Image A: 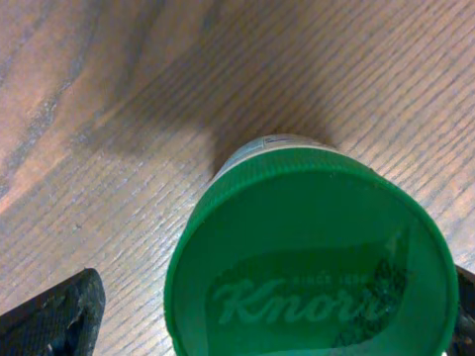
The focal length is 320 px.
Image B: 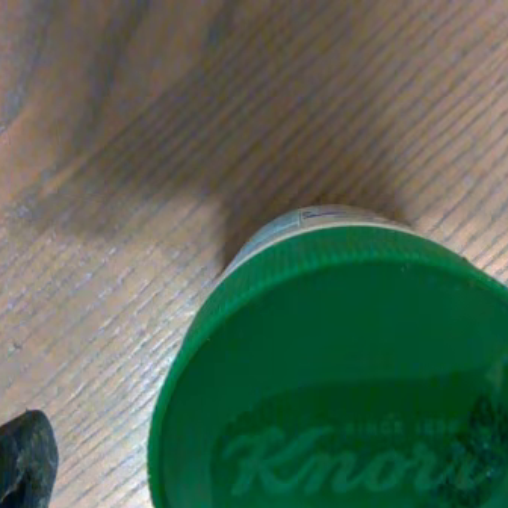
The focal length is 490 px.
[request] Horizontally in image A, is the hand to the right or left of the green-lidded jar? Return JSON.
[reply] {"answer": "left"}
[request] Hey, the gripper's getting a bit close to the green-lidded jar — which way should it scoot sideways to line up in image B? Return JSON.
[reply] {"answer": "right"}
